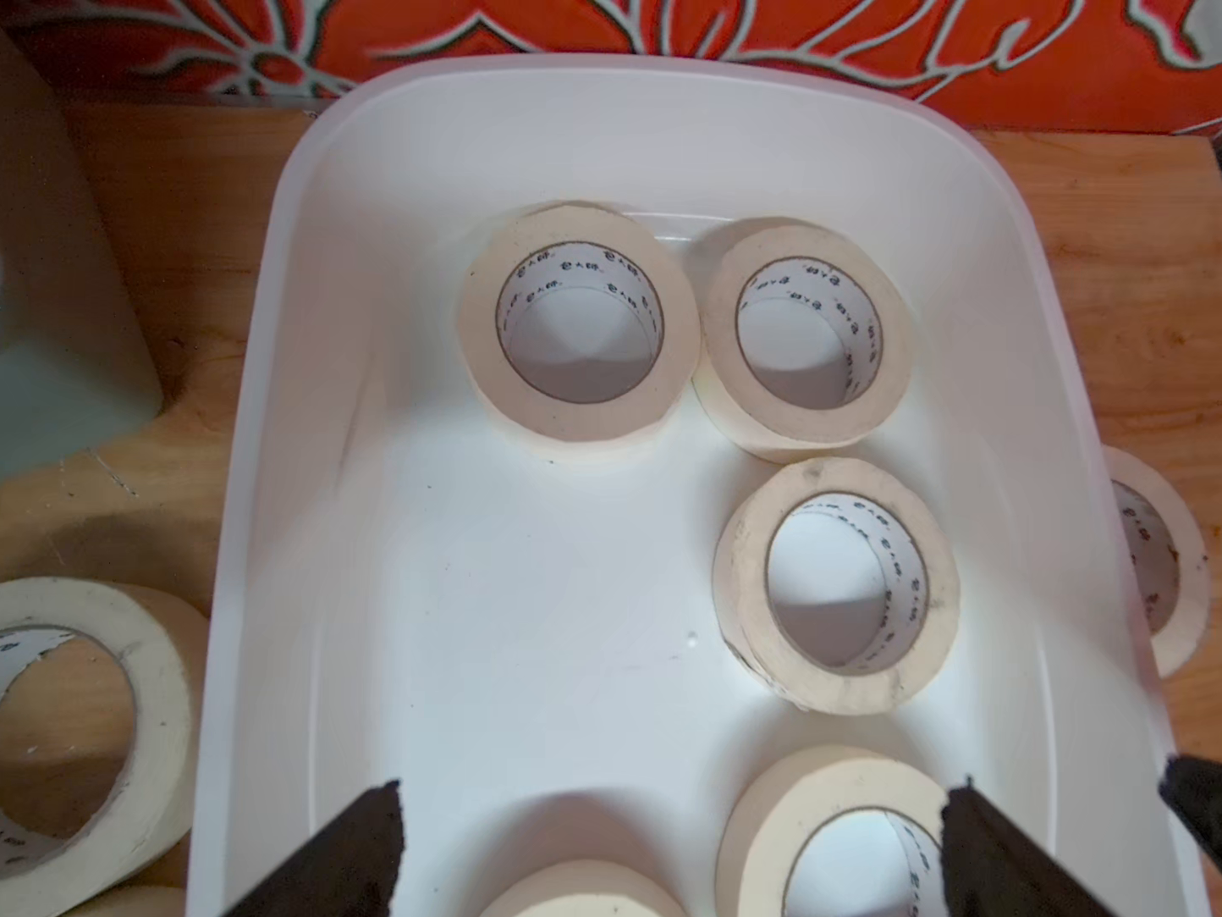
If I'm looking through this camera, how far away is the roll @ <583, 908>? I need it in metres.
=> approx. 0.217 metres
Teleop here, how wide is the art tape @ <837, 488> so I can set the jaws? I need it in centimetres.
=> approx. 11.4 centimetres
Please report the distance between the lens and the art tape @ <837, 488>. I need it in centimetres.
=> approx. 27.7 centimetres
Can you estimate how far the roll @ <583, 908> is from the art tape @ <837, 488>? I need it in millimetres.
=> approx. 199 millimetres
